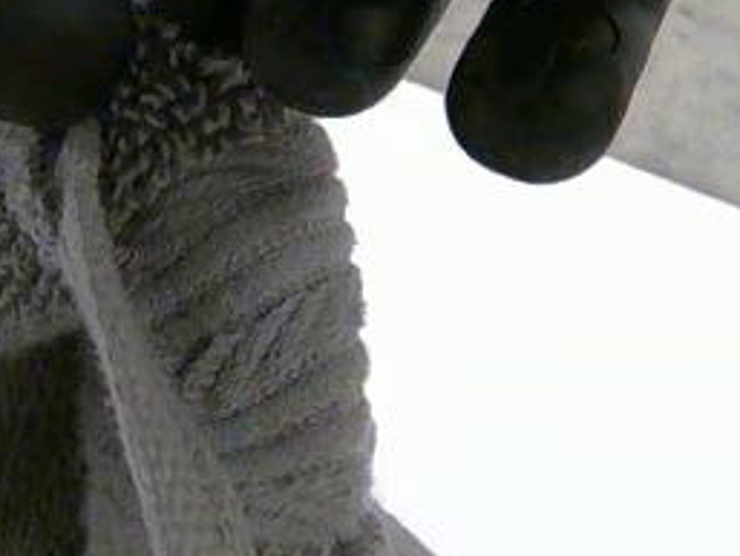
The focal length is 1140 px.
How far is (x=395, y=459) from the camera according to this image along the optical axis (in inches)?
15.37

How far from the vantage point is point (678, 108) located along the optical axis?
62.1 cm

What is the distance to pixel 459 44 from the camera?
634mm

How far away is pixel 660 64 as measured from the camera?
615 millimetres

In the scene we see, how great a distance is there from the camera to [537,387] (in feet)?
1.465

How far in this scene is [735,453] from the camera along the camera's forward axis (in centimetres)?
45.4

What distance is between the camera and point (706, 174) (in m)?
0.628

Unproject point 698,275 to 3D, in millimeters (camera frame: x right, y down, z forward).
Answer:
(148, -2, 552)

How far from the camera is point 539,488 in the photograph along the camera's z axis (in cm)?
40.5

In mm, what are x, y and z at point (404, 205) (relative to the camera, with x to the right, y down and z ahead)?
(14, -33, 523)
